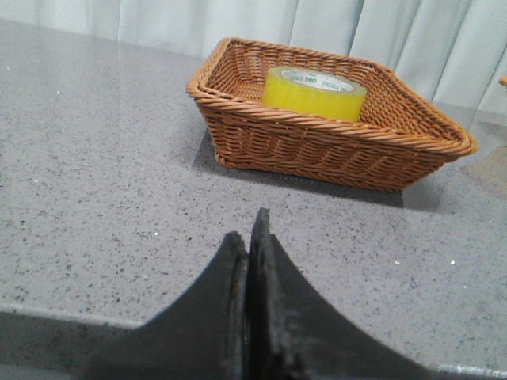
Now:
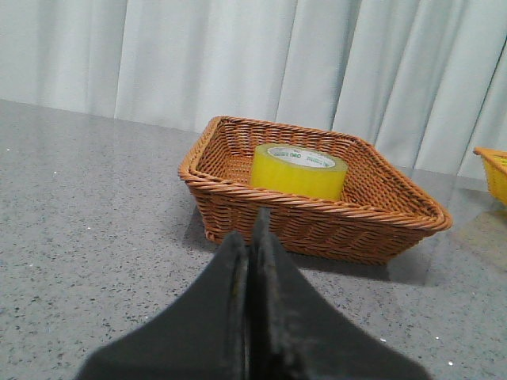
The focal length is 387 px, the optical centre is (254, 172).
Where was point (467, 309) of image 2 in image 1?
[484, 236]
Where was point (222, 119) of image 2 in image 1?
[232, 40]
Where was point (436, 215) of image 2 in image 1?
[460, 140]
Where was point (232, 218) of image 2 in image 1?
[243, 140]
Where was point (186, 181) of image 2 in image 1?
[195, 98]
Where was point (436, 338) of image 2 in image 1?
[452, 263]
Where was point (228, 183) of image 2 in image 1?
[240, 101]
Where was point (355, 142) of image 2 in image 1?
[374, 68]
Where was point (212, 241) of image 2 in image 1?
[223, 164]
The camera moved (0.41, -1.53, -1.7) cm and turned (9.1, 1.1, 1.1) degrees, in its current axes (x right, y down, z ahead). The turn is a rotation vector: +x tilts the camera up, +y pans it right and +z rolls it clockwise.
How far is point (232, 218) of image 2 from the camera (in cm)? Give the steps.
In image 1: (243, 140)
Lens distortion: small
With the camera's turn undone = (243, 140) rotated by (-9.1, -1.1, -1.1) degrees = (236, 202)
Shift in y = 202 - 218 = -16 px
Pixels from centre = 202 - 172 = 30 px
Depth = (focal length · move down - pixels from centre · move ahead) / shift = (387 · (-1.53) - 30 · (-1.7)) / (-16) = (-592.11 - (-51)) / (-16) = -541.11 / (-16) = 33.8 cm
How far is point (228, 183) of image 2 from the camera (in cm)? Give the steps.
In image 1: (240, 101)
Lens distortion: small
With the camera's turn undone = (240, 101) rotated by (-9.1, -1.1, -1.1) degrees = (232, 164)
Shift in y = 164 - 183 = -19 px
Pixels from centre = 164 - 172 = -8 px
Depth = (focal length · move down - pixels from centre · move ahead) / shift = (387 · (-1.53) - (-8) · (-1.7)) / (-19) = (-592.11 - 13.6) / (-19) = -605.71 / (-19) = 31.9 cm
